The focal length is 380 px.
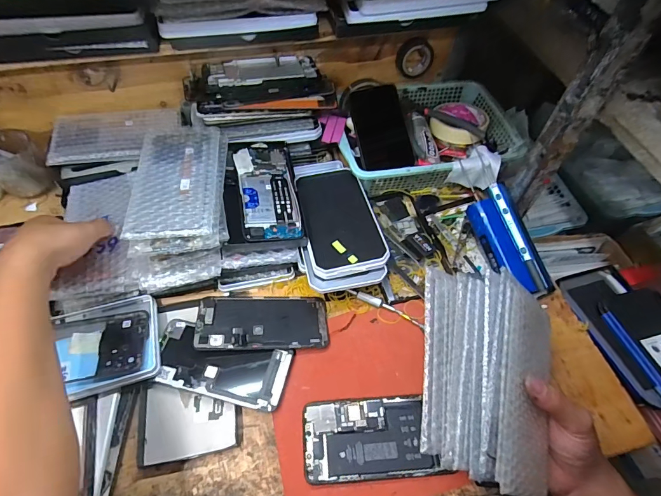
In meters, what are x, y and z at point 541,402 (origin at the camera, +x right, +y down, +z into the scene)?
(0.179, 0.131, 0.321)

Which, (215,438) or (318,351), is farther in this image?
(318,351)

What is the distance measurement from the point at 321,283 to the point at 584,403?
328 mm

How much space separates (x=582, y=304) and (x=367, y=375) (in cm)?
30.5

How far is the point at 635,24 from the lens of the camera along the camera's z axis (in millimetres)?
317

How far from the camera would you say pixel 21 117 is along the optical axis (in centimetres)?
52.5

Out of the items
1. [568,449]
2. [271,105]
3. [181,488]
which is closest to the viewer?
[568,449]

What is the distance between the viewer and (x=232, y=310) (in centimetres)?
46.0

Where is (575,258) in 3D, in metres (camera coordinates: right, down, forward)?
(0.403, 0.017, 0.621)

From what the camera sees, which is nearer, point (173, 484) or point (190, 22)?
point (173, 484)

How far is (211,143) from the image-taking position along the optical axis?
47.3 cm

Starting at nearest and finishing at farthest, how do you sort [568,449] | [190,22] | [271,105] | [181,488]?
[568,449] → [181,488] → [190,22] → [271,105]

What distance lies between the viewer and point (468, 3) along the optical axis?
45.2cm

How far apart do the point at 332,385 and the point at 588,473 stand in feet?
0.813

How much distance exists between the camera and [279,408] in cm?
40.9

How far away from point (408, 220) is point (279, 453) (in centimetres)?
34.6

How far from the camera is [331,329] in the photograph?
46.4 cm

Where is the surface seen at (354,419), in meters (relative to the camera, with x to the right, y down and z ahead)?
(0.025, 0.183, 0.402)

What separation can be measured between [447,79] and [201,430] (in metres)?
0.621

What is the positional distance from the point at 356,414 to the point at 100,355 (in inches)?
11.37

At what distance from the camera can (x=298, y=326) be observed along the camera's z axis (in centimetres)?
45.5

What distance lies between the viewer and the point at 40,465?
9.59 inches

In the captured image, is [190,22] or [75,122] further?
[75,122]
